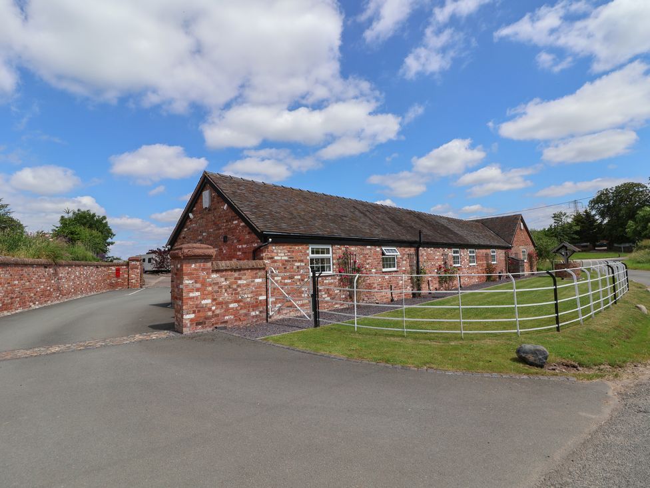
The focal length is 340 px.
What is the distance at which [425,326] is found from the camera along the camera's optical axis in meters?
10.1

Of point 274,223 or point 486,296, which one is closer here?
point 274,223

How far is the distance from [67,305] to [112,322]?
6.87 m

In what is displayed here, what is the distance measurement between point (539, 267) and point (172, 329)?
1470 inches

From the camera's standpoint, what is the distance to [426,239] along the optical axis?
66.4ft

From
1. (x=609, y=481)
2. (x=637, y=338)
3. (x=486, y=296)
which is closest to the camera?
(x=609, y=481)

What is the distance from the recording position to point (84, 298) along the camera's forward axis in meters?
19.4

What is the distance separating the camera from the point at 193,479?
3.05 m

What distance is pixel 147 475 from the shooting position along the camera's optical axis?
312 centimetres

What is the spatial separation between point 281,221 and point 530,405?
10.4 meters

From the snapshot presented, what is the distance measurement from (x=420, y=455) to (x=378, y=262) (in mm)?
13323

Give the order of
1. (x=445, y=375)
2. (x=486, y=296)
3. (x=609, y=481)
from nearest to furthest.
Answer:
(x=609, y=481)
(x=445, y=375)
(x=486, y=296)

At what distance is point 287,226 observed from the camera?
43.1 ft

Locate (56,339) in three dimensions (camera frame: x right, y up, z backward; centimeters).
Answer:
(-699, -249, -882)

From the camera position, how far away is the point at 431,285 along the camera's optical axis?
19922mm

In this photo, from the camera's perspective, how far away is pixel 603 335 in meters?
8.20

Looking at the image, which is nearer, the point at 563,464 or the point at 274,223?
the point at 563,464

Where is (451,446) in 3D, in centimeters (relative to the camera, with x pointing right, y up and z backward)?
(131, -209, -351)

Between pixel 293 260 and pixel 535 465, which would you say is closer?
pixel 535 465

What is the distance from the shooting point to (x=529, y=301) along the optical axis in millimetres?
14641

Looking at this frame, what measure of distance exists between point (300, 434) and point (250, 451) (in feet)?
1.96

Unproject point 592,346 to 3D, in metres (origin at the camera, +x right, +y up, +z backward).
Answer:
(5.77, -2.21, -7.31)

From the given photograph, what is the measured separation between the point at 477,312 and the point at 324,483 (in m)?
10.9
